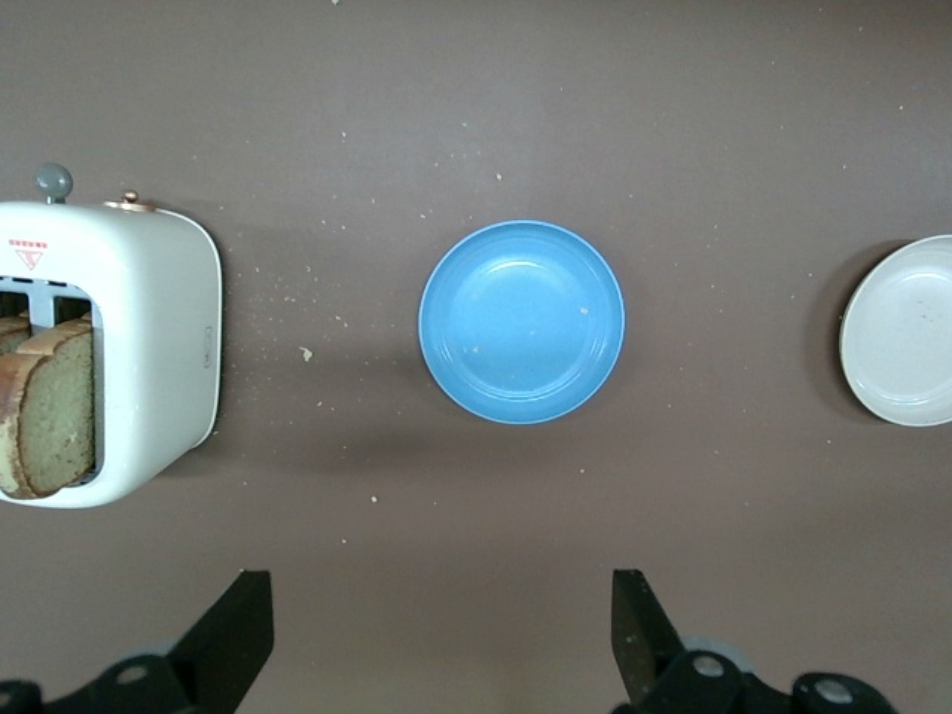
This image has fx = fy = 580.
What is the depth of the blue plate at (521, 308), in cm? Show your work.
Actual size ≈ 19.7 cm
Opposite edges: (420, 322), (624, 322)
Apparent size = 624 - 420 = 204 px
Distance from the camera = focal length × actual size / apparent size = 580 × 19.7 / 204 = 56.0 cm
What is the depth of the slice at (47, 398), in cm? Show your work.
Actual size ≈ 10.7 cm
Opposite edges: (47, 330), (47, 494)
Apparent size = 494 - 330 = 164 px
Distance from the camera = focal length × actual size / apparent size = 580 × 10.7 / 164 = 37.8 cm
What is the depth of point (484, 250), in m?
0.549
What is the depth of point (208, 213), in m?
0.538
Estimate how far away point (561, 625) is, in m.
0.652
